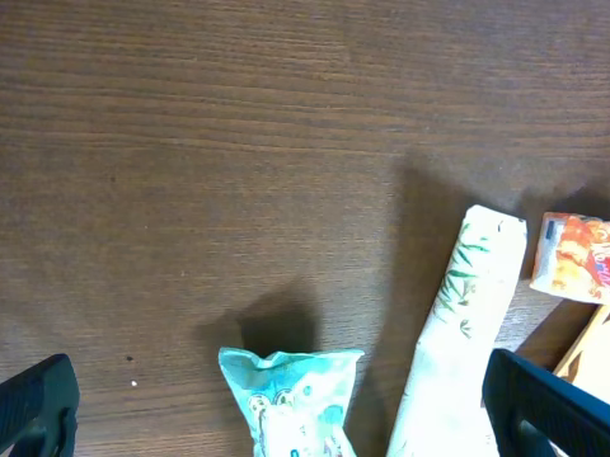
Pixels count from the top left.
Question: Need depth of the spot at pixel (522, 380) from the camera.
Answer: 0.084 metres

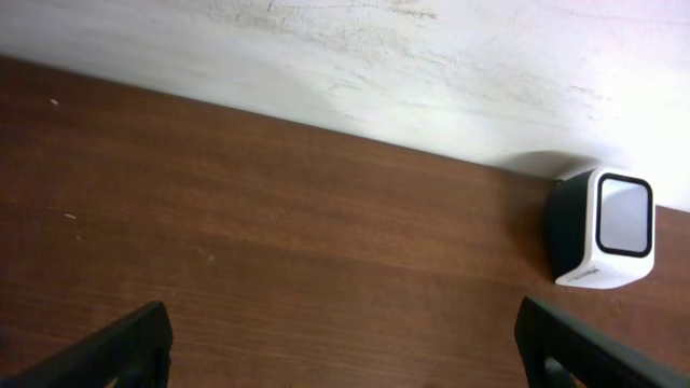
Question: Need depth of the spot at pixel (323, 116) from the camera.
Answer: 0.407 metres

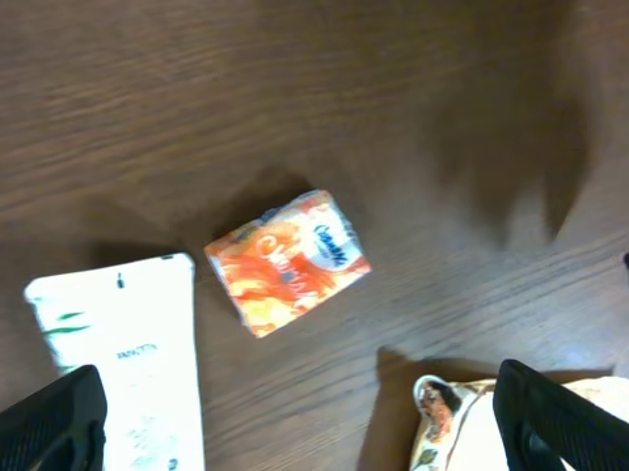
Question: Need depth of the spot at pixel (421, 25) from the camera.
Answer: 0.263 metres

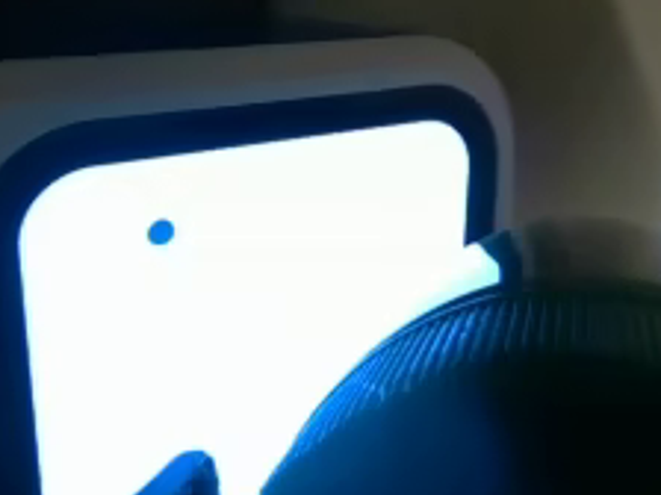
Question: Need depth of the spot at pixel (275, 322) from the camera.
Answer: 0.159 metres

